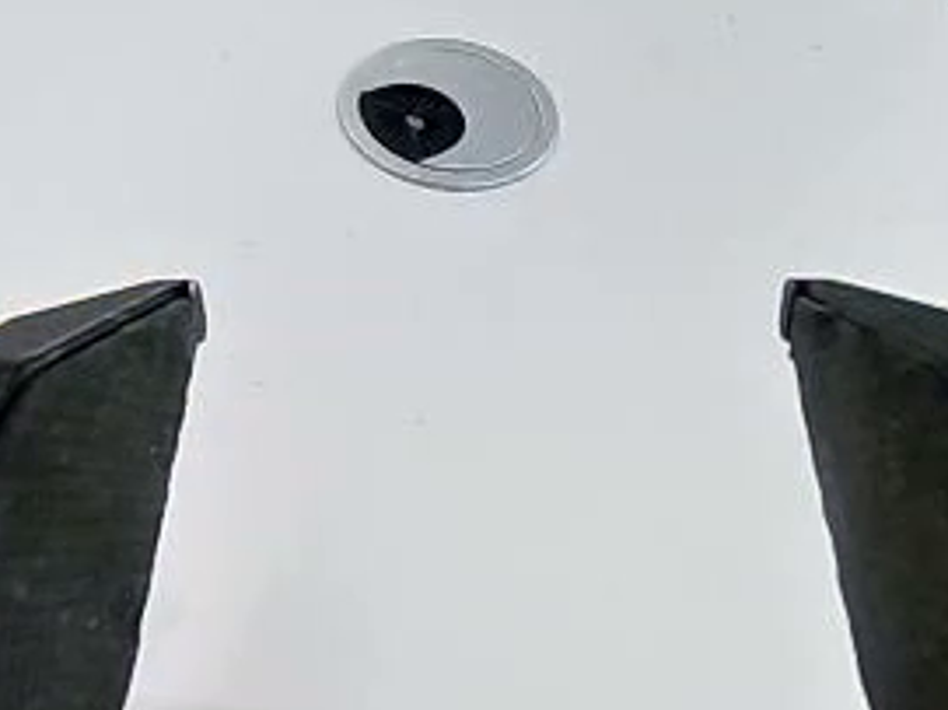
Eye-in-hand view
How much is the width of the round metal grommet? In centimeters, please.
5.7

What's the distance to the round metal grommet from the camera position? In centimeters, please.
28.4

